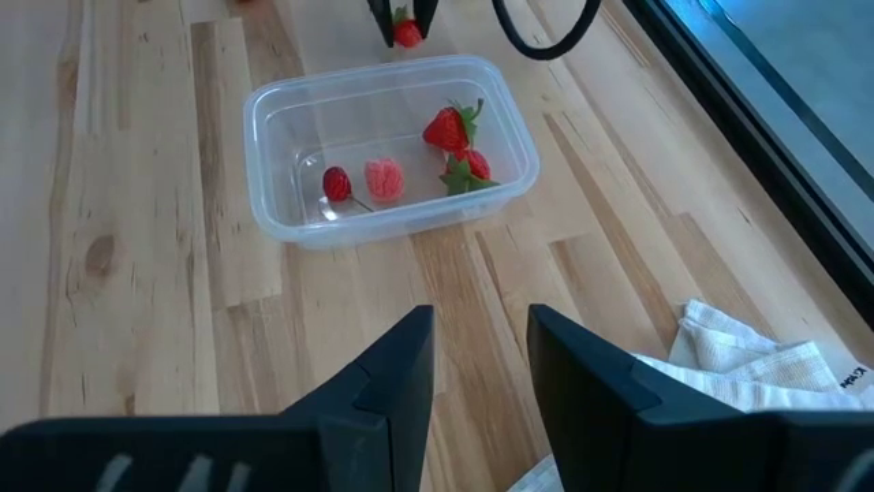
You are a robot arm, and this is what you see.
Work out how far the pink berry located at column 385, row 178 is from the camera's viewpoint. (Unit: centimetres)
31.3 cm.

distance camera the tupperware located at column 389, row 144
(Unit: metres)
0.341 m.

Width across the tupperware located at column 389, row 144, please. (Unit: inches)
4.7 in.

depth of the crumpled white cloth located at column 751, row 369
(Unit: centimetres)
25.6 cm.

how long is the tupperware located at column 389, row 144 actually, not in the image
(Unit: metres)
0.181 m.

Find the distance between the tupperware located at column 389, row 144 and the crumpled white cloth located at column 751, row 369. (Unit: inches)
11.1 in.

